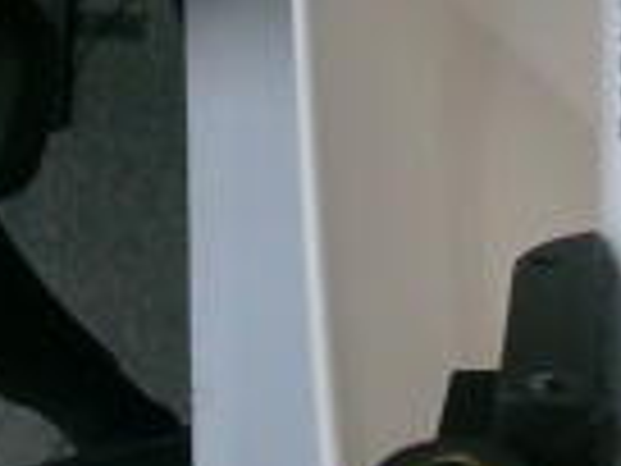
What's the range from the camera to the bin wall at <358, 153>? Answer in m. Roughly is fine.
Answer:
Somewhere near 0.14m.
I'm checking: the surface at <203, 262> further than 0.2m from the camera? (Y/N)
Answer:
Y
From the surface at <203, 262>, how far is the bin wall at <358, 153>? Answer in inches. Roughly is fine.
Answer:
Around 7in, point to point.
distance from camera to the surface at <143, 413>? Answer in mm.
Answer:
I'd say 584mm.
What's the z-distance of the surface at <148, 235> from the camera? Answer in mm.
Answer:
1211mm.
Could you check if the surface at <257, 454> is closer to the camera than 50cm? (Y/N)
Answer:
Y
